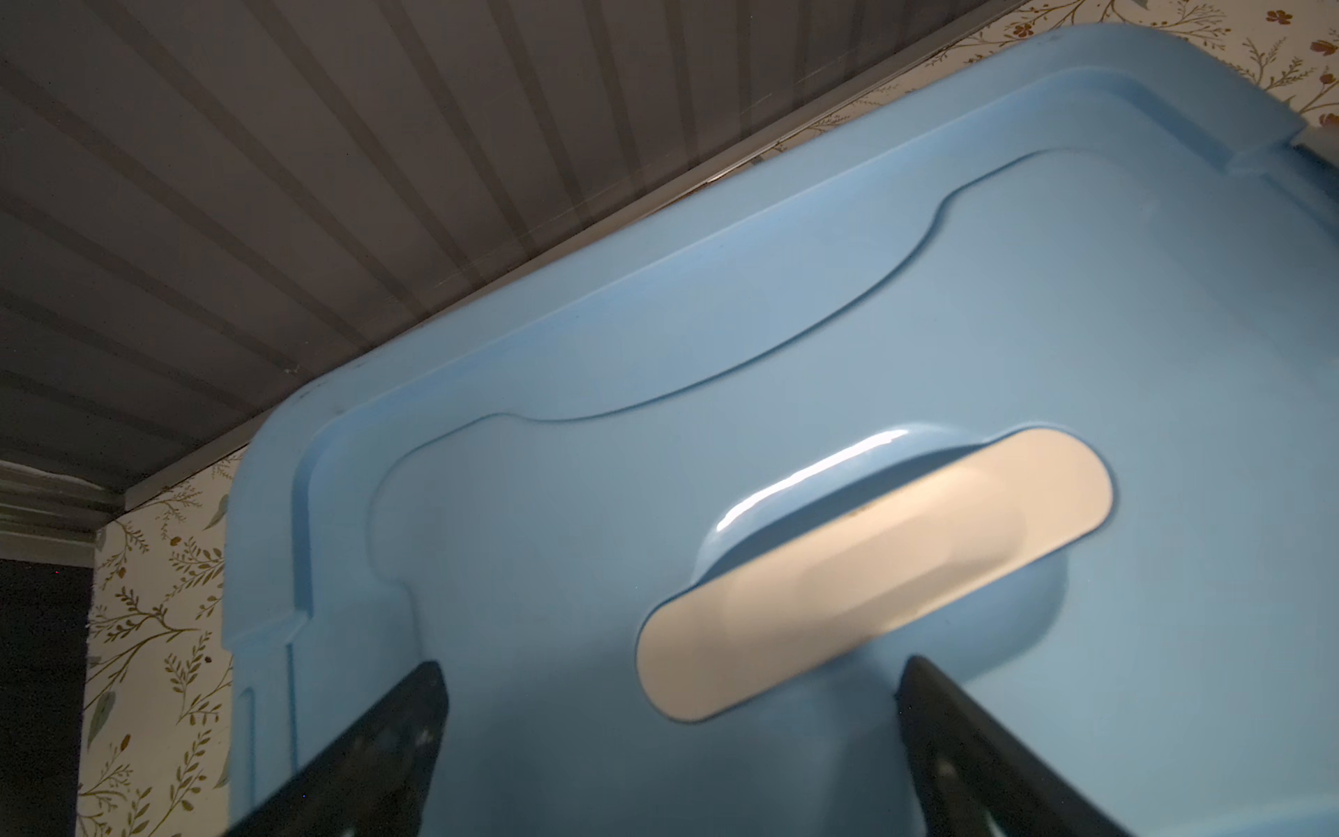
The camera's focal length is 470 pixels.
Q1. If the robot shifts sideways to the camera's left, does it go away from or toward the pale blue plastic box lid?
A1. away from

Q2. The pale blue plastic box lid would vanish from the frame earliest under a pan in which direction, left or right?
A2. left

